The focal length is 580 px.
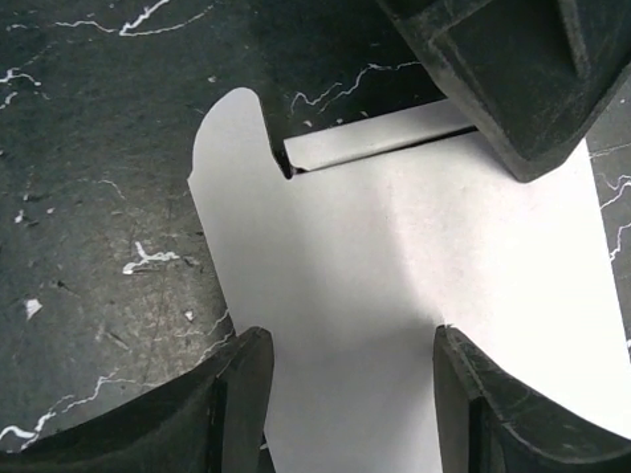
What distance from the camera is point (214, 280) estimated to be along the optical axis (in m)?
0.173

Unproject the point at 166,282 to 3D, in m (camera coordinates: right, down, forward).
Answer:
(-0.043, 0.014, 0.172)

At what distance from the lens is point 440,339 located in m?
0.136

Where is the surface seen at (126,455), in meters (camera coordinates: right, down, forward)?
(-0.022, 0.025, 0.068)

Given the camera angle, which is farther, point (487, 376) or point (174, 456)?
point (487, 376)

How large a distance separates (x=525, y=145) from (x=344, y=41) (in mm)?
66

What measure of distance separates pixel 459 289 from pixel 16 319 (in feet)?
0.423

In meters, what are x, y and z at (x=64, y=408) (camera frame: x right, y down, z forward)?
(-0.073, 0.050, 0.173)

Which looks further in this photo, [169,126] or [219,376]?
[169,126]

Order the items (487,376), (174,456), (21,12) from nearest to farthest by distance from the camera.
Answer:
(174,456) → (487,376) → (21,12)

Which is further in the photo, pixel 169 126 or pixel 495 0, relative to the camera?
pixel 169 126

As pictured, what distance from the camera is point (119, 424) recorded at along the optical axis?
8.4 centimetres

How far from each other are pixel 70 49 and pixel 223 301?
3.18 inches

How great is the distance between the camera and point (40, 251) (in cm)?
17.0

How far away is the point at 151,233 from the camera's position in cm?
17.1

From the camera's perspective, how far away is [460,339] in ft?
0.427

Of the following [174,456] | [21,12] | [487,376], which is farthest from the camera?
[21,12]

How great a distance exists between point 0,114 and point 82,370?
0.074m

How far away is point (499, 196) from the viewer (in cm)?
17.3

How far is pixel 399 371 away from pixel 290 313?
0.125 ft

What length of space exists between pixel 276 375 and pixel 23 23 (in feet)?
0.393

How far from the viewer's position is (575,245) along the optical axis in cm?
17.5

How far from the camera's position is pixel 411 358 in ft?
0.572
